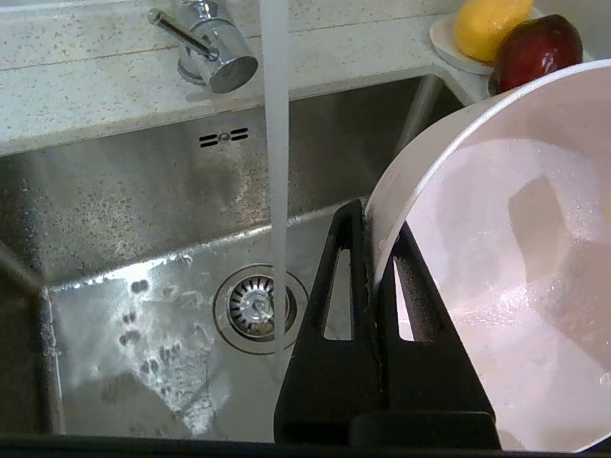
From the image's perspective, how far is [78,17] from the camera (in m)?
0.41

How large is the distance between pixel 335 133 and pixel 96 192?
0.841ft

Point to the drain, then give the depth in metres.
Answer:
[260, 306], 0.514 metres

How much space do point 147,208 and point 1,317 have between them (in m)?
0.17

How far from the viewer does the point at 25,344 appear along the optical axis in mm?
437

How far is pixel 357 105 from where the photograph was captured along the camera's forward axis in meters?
0.45

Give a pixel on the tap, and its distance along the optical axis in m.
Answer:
(205,48), 0.309 m

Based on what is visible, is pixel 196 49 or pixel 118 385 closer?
pixel 196 49

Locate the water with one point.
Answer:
(277, 191)

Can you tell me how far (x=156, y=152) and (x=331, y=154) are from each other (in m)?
0.20

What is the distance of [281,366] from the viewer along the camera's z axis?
1.552 ft

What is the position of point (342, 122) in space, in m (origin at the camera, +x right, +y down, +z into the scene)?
(0.042, -0.119, 0.464)

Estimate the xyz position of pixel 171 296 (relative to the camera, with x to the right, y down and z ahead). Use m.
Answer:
(-0.162, 0.082, 0.509)

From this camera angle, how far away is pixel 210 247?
1.780ft

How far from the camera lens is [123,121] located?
36.4 cm

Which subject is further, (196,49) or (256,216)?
(256,216)

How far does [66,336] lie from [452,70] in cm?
52.4

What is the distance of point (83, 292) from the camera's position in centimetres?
50.1

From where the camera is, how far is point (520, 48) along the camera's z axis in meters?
0.38
